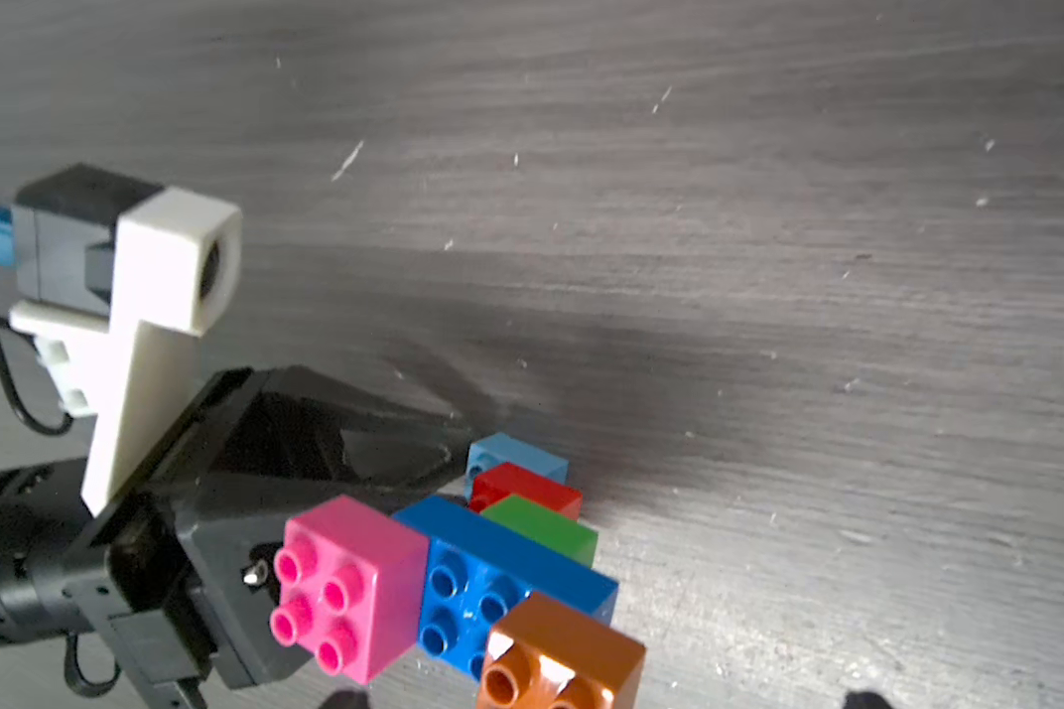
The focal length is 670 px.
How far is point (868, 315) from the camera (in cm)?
19.9
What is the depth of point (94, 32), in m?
0.355
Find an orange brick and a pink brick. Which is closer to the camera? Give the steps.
Orange brick: pixel (558, 691), depth ≈ 14.2 cm
Pink brick: pixel (352, 563), depth ≈ 16.3 cm
Compare the depths: 14.2 < 16.3
Closer to the camera: orange brick
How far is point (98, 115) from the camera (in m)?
0.360
